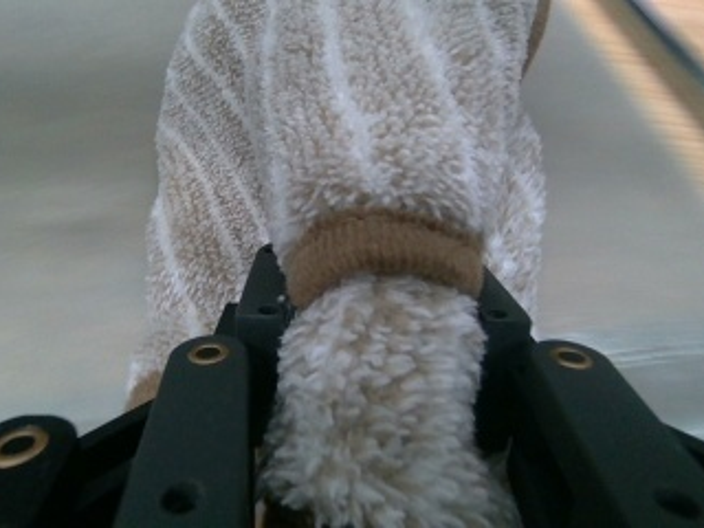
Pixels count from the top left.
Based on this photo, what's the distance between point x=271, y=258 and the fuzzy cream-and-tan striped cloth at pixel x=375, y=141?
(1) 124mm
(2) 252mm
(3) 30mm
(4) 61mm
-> 3
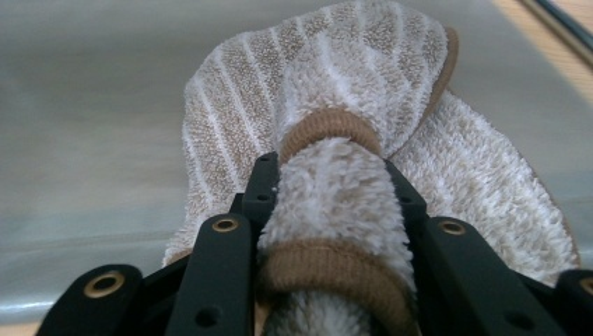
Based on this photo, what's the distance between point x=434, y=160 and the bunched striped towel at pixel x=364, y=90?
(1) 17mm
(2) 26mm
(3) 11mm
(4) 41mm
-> 4
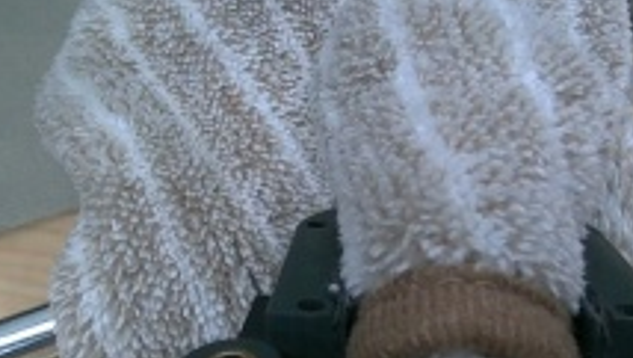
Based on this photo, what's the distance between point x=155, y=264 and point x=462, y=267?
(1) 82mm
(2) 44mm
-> 2
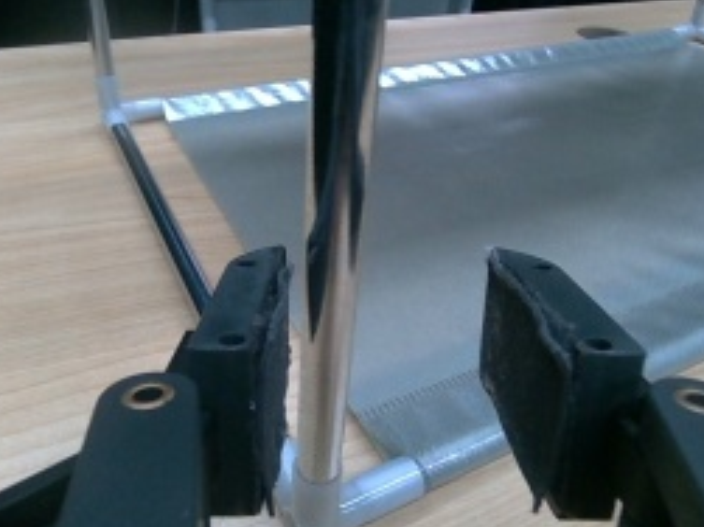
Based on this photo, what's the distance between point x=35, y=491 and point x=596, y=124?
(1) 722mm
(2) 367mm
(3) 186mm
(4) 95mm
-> 2
